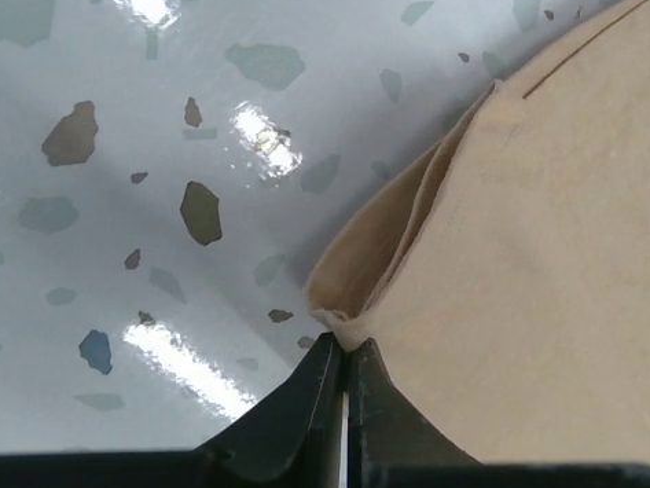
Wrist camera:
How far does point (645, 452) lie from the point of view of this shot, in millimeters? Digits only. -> 285
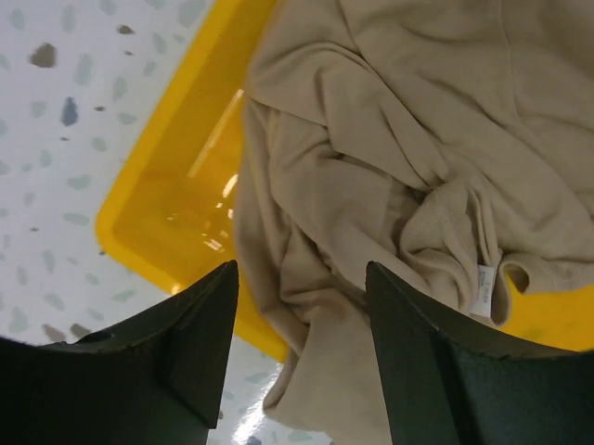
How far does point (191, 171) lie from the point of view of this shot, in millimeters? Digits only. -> 250
